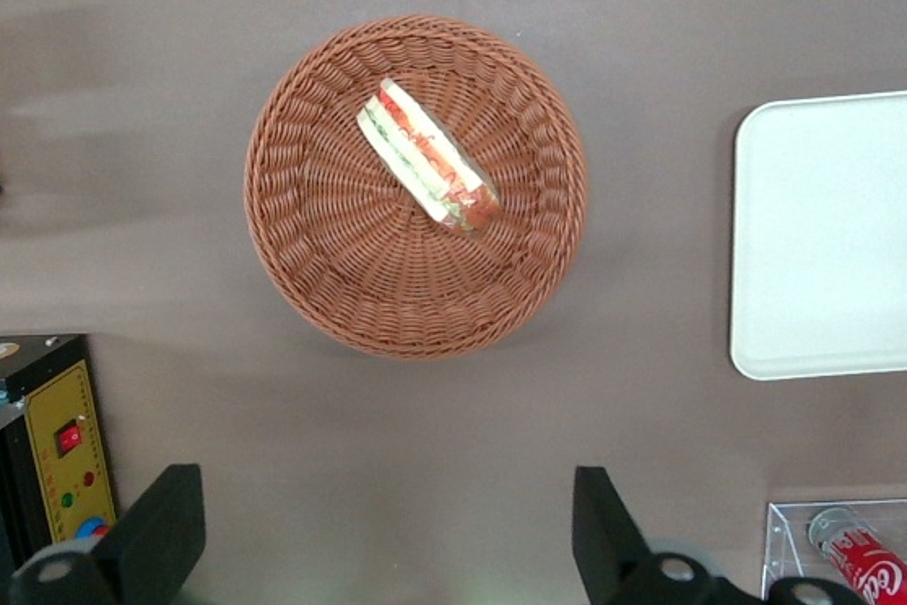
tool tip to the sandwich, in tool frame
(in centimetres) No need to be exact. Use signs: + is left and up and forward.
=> -1, 7, 33
